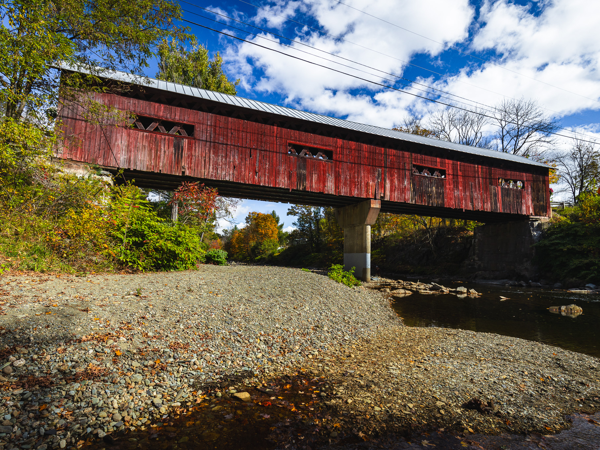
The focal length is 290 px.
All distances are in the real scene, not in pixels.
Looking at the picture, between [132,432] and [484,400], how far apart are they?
408 centimetres

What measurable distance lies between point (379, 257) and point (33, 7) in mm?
29229

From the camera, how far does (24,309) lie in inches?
179

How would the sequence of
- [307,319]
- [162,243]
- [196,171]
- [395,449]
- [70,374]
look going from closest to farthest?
[395,449] < [70,374] < [307,319] < [162,243] < [196,171]

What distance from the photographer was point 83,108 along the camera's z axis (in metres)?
11.0

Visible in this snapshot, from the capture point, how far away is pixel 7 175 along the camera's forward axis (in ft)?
25.6

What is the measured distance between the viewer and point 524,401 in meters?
3.77

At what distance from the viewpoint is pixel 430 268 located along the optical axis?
26286 millimetres

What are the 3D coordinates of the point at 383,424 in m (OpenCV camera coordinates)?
(0.91, 2.17, 3.17)

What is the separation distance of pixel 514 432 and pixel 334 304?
17.1 ft

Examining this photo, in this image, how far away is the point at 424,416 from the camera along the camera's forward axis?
335cm

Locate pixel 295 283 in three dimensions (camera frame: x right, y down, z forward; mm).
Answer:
(-134, 1892, 9406)

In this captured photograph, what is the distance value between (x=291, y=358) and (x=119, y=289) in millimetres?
4182

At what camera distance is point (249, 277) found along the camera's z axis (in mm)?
9521

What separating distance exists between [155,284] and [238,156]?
7958 mm

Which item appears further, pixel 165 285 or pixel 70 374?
pixel 165 285

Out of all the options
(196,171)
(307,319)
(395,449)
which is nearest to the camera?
(395,449)

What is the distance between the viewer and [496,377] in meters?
4.40

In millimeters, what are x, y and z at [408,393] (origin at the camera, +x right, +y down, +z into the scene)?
(1420, 2198, 3804)

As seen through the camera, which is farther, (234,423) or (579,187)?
(579,187)

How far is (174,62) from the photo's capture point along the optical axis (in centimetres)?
2251

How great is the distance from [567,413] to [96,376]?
18.8 feet

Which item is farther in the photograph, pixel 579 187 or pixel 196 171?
pixel 579 187
